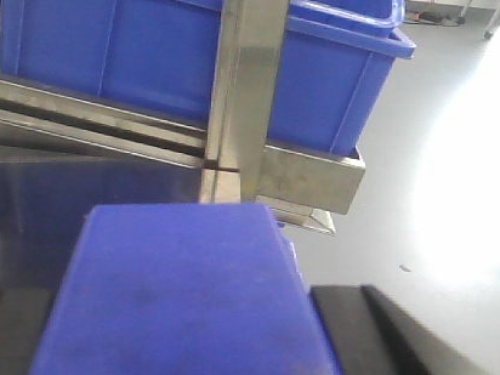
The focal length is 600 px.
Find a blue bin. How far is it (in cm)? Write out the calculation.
Pixel: (186, 361)
Edges: (41, 339), (327, 339)
Apparent size = 327 − 41 = 286 px
Physical size ≈ 4.0 cm
Distance from the camera = focal length × physical size ÷ apparent size = 600 × 4.0 ÷ 286 = 8.4 cm
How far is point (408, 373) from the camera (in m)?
0.085
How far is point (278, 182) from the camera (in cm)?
71.9
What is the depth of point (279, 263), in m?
0.102
